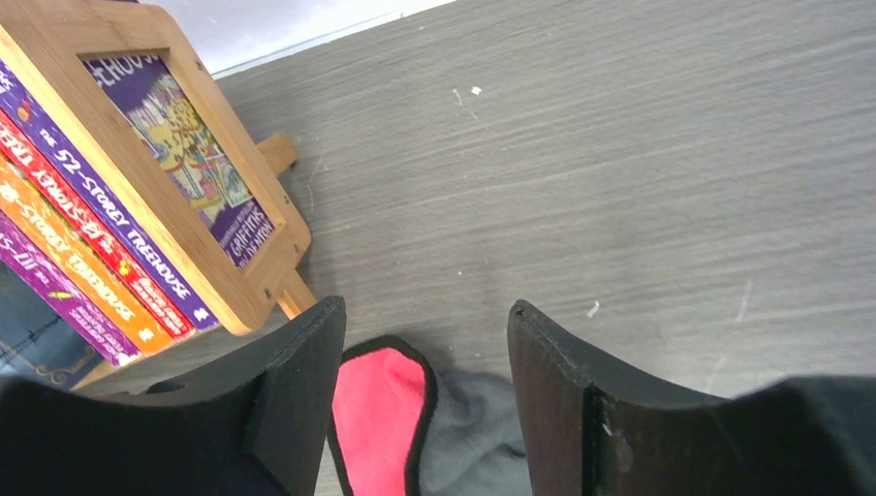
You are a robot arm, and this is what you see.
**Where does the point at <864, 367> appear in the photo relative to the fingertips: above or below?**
Below

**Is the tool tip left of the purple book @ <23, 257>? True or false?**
False

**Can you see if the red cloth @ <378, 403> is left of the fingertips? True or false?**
True

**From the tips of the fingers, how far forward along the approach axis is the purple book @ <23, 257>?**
About 3.0 inches

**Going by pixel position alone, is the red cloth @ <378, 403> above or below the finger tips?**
Below

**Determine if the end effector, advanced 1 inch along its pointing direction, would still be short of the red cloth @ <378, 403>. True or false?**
True

